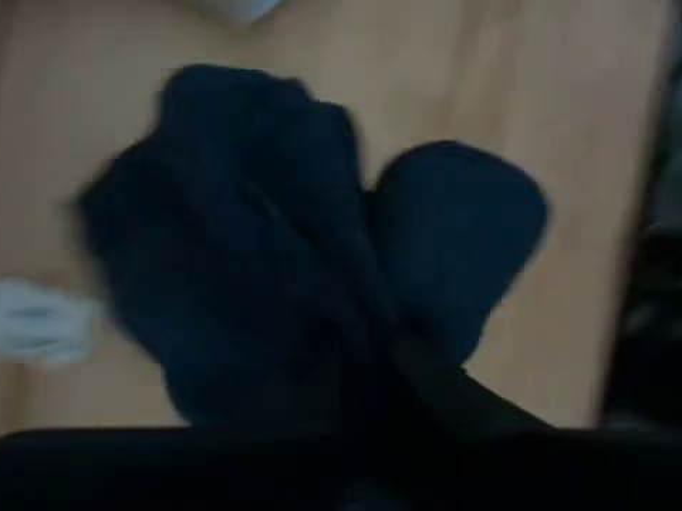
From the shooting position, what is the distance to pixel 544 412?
353 millimetres

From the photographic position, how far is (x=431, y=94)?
0.302 meters

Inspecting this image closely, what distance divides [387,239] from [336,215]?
0.61 inches

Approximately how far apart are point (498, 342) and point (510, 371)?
25 millimetres

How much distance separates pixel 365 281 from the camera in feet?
0.348

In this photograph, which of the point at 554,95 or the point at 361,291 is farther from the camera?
the point at 554,95

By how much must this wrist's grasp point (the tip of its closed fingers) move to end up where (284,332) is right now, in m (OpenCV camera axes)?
(-0.020, -0.001, 0.003)

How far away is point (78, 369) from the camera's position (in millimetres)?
231

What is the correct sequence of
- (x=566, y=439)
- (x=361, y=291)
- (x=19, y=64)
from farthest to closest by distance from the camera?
(x=19, y=64), (x=361, y=291), (x=566, y=439)

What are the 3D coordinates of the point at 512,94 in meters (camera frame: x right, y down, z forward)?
(0.119, -0.112, 0.325)

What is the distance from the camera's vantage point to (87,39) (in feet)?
0.737

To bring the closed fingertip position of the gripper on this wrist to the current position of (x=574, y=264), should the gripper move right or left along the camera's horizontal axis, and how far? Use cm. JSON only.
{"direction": "right", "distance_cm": 17.2}

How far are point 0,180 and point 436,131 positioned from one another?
0.248 m

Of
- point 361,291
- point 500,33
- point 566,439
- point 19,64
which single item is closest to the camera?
point 566,439

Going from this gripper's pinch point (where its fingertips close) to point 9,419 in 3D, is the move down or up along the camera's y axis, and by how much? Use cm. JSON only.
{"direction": "down", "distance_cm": 6.2}

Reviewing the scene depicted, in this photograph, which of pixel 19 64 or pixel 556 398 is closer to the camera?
pixel 19 64

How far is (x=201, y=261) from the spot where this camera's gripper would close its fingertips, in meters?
0.050

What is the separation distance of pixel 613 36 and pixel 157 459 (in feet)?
1.422

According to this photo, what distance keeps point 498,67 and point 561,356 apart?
219 millimetres

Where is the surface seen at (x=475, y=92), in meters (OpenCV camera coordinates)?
(0.090, -0.110, 0.314)

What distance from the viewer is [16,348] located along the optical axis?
220mm

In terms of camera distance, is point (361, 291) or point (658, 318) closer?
point (361, 291)

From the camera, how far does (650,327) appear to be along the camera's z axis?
388 millimetres

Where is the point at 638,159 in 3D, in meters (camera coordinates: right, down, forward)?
(0.238, -0.077, 0.375)

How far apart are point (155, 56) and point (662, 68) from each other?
15.28 inches

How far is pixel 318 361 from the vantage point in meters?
0.079

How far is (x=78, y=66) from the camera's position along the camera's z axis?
224 mm
